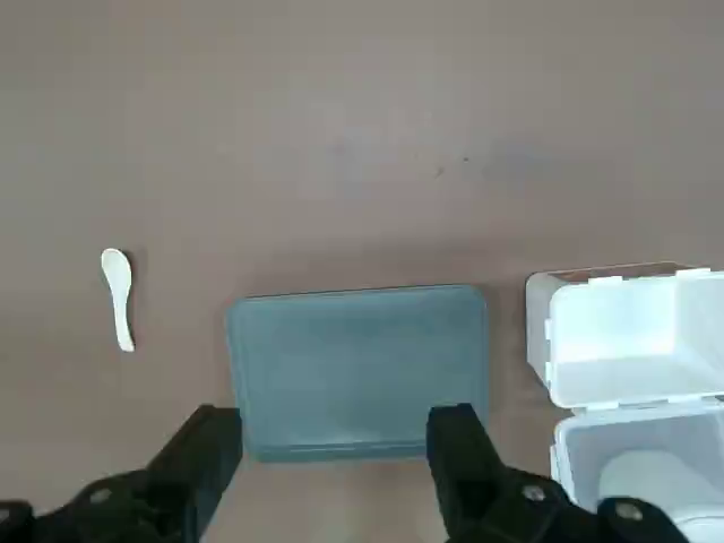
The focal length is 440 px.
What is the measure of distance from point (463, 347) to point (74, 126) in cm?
58.1

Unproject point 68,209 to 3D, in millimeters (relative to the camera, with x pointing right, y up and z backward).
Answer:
(-391, 87, -571)

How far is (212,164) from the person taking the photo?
1.824 ft

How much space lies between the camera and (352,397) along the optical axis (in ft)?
2.018

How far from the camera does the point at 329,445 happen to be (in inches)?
24.88

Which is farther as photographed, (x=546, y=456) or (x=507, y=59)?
(x=546, y=456)

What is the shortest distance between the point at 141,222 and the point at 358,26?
369 mm

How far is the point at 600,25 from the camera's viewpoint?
20.28 inches

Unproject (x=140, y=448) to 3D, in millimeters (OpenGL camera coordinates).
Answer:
(-335, -257, -647)

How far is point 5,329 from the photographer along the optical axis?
60.8cm

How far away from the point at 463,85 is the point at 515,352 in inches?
14.09

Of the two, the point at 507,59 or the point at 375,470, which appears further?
the point at 375,470

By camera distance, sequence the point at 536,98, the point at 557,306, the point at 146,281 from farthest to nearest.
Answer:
the point at 146,281, the point at 536,98, the point at 557,306

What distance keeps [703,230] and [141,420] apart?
2.683 feet

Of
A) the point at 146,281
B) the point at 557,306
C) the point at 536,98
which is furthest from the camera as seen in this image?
the point at 146,281

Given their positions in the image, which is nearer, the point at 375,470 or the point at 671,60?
the point at 671,60

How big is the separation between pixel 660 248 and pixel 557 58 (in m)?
0.280

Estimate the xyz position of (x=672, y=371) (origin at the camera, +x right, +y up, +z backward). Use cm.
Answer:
(39.1, -12.2, -55.2)

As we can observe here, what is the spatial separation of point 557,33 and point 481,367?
0.430 meters

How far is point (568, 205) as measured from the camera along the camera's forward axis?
56.1 cm

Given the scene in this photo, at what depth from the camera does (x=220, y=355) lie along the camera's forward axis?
61.3 centimetres

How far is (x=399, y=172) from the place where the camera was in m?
0.556

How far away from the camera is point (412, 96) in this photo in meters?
0.535
